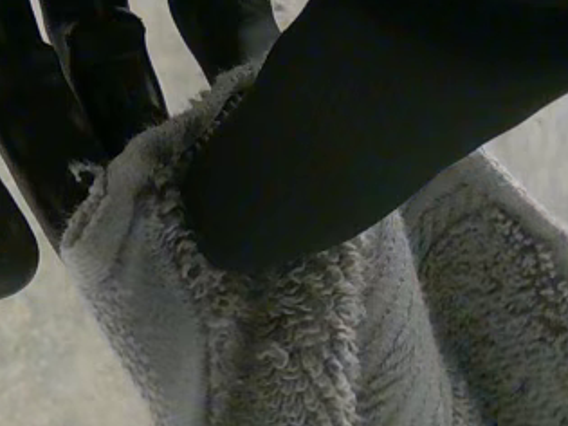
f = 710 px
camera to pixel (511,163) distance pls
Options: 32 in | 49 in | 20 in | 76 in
32 in
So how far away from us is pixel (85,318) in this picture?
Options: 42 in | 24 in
24 in
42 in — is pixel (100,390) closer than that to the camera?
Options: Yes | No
Yes
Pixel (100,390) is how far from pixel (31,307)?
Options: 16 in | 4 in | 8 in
4 in
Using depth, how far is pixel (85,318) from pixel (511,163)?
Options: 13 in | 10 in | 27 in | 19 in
19 in
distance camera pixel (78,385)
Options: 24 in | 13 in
24 in
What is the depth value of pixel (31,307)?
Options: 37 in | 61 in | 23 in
23 in
